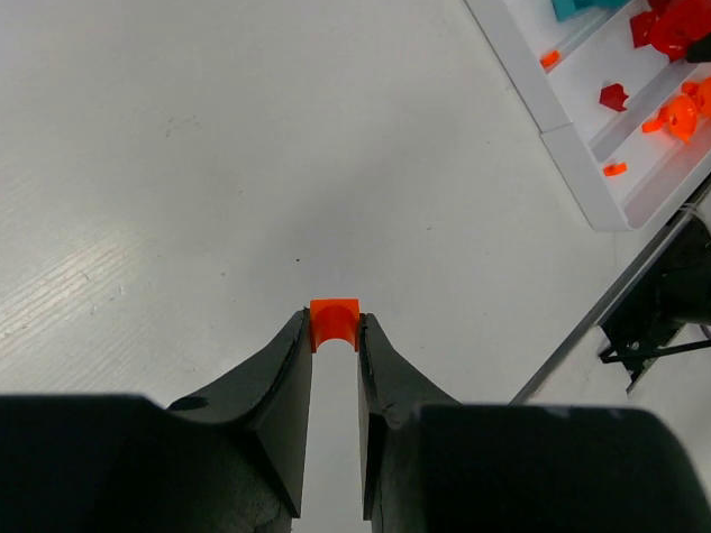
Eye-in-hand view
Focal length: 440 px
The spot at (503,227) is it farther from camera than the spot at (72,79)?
Yes
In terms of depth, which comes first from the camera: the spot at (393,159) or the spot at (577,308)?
The spot at (393,159)
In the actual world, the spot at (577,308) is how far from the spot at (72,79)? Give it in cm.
49.7 centimeters
